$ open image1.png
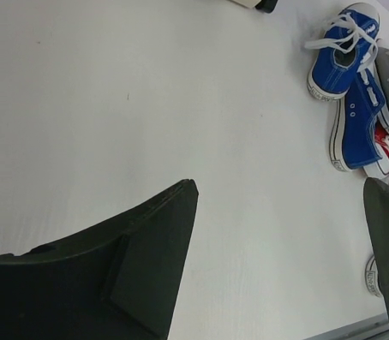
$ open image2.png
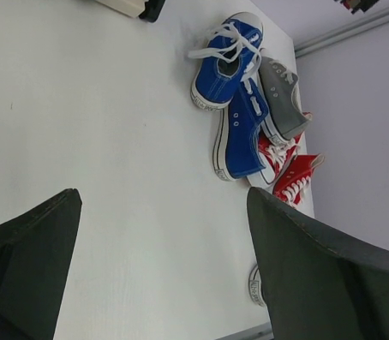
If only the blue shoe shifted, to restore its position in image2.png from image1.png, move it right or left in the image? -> left
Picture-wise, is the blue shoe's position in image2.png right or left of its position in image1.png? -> left
